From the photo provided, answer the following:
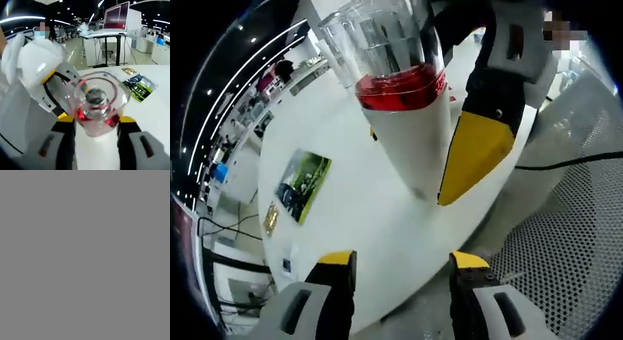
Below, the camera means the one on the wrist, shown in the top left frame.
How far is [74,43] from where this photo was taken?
4.57m

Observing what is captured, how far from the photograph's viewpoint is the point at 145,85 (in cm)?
23.2

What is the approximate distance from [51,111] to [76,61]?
237.6 cm

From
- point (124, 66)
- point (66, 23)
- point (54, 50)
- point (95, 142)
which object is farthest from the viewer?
point (66, 23)

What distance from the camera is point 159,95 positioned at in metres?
0.18

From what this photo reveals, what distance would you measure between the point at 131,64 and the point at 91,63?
46.06 inches

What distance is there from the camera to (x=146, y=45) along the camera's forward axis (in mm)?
2216

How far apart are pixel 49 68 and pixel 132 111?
226 mm

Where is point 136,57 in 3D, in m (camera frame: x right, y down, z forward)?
(1.865, -1.024, 2.122)

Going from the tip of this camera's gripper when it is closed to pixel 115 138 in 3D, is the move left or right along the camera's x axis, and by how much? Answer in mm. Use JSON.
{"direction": "right", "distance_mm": 36}

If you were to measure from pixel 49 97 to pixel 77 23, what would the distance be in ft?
19.02

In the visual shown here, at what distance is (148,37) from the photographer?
1.78m

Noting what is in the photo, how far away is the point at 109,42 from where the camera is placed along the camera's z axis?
1464 mm

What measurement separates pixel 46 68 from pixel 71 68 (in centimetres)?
8.7

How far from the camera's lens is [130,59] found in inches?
80.32

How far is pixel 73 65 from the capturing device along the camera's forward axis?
2220mm

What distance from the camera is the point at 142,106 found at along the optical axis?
17.6cm

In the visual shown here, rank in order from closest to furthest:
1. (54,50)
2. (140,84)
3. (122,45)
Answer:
(54,50), (140,84), (122,45)

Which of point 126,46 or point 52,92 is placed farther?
point 126,46

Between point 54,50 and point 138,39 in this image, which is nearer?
point 54,50

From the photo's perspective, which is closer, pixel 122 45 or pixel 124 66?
pixel 124 66

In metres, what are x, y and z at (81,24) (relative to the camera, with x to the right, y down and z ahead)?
(-0.046, -0.486, 0.461)

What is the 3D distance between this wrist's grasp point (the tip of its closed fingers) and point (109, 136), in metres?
0.08

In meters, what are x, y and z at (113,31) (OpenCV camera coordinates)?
(0.151, -0.309, 0.328)

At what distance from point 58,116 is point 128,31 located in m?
4.78

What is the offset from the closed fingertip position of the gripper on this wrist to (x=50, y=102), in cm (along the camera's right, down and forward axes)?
(-10.1, -1.7, 1.2)

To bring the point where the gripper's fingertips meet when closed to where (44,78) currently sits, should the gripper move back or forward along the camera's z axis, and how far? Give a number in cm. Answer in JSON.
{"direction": "back", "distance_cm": 4.8}
